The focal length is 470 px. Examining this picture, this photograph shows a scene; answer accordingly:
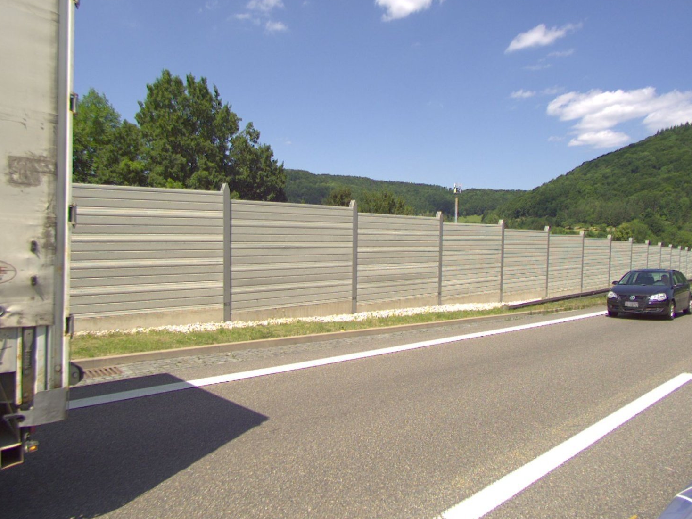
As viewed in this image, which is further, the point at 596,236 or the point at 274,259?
the point at 596,236

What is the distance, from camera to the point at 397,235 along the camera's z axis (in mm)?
14312

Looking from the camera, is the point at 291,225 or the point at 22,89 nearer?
the point at 22,89

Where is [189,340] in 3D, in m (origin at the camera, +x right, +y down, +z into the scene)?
(-2.75, 1.37, 8.03)

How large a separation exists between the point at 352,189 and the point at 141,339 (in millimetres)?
35599

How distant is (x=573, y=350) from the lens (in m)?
8.60

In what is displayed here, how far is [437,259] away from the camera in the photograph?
1572 cm

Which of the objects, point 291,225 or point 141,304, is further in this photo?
point 291,225

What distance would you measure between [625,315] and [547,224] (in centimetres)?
734

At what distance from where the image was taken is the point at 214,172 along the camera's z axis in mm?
33231

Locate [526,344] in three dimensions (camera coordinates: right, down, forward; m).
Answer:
(3.43, 1.56, 9.20)

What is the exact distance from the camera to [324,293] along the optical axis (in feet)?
40.7

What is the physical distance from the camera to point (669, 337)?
10.2 metres

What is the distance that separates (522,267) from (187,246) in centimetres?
1437

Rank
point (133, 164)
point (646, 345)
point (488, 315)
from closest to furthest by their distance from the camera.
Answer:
point (646, 345)
point (488, 315)
point (133, 164)

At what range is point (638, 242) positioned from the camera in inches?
1185

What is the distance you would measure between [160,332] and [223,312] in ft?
5.87

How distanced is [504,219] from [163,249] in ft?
43.9

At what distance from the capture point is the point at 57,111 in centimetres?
248

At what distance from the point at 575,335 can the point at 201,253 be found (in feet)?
27.1

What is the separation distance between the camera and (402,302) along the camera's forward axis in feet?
47.6

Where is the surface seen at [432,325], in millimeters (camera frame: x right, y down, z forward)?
(2127, 1567, 11689)

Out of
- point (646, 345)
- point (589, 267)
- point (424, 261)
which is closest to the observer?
point (646, 345)
